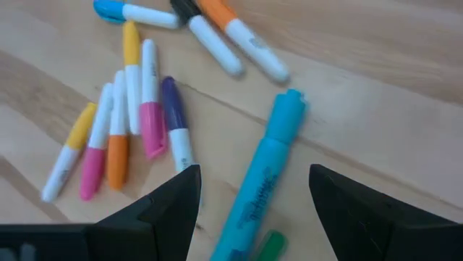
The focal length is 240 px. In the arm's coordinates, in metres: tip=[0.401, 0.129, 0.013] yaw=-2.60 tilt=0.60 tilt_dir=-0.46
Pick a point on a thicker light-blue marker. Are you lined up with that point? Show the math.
Thicker light-blue marker: pixel (265, 188)
Where the gripper would land if lowered straight down: (261, 171)
Gap right in the picture ≈ 0.002 m
Gap up in the picture ≈ -0.009 m
Picture right, in the arm's axes = (cos(yaw), sin(yaw)) = (cos(-2.60), sin(-2.60)) = (-0.857, -0.516)
Picture up, in the arm's axes = (-sin(yaw), cos(yaw)) = (0.516, -0.857)
Move = gap right * picture right + gap up * picture up = 0.002 * (-0.857, -0.516) + (-0.009) * (0.516, -0.857) = (-0.006, 0.007) m
New position = tip + move = (0.401, 0.129) + (-0.006, 0.007) = (0.395, 0.136) m
Length of the move = sqrt((-0.006)^2 + 0.007^2) = 0.009 m
Lined up (within 0.02 m)? 0.009 < 0.02, so yes
